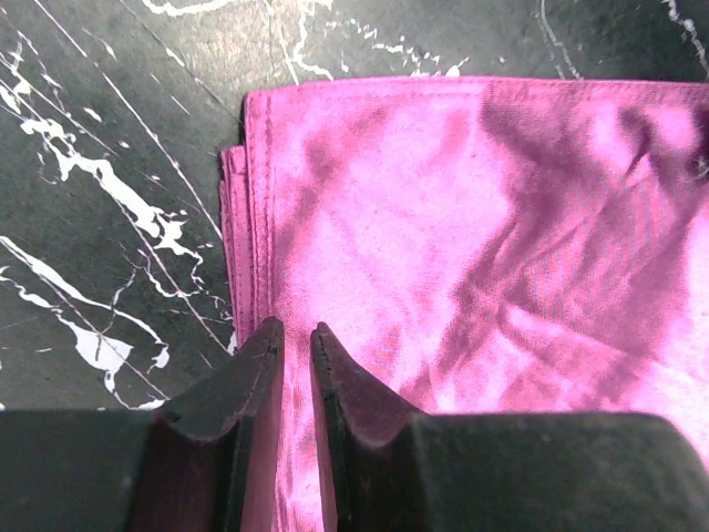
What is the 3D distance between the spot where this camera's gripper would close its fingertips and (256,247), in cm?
3.3

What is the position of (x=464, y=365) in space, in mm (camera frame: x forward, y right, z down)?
(207, 46, 42)

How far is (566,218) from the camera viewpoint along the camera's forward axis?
20.4 centimetres

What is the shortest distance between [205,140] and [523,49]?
0.388ft

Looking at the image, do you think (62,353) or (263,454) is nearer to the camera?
(263,454)

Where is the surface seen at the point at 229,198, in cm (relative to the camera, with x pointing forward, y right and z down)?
(15.6, -4.1, -2.2)

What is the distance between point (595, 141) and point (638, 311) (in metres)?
0.086

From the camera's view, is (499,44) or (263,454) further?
(499,44)

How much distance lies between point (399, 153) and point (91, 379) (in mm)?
134

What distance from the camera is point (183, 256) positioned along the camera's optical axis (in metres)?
0.157

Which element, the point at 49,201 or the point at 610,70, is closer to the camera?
the point at 49,201

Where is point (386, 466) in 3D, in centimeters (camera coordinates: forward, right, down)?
(4.4, 0.3, 1.8)

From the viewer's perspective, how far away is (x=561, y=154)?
0.638 feet

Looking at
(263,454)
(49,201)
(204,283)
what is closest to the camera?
(263,454)

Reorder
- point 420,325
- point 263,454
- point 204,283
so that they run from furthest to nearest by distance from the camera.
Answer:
1. point 420,325
2. point 204,283
3. point 263,454

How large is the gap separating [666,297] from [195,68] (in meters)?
0.225

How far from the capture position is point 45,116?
131 millimetres

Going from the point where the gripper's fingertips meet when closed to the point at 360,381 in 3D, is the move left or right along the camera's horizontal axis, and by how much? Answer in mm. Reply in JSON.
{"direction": "right", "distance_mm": 20}

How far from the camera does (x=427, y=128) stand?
17.3 centimetres

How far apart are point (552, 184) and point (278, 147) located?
0.110 m

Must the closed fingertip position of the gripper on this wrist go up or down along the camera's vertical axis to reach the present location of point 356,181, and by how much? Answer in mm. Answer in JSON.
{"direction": "up", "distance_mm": 49}

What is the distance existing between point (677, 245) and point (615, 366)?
61mm

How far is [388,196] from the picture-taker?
175 millimetres

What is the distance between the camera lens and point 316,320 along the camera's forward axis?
0.582 ft

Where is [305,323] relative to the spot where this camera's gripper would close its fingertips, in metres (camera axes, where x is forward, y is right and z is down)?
(0.028, 0.000, 0.002)

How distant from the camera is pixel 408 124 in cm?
17.0

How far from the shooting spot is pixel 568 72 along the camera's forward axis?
18.9 centimetres
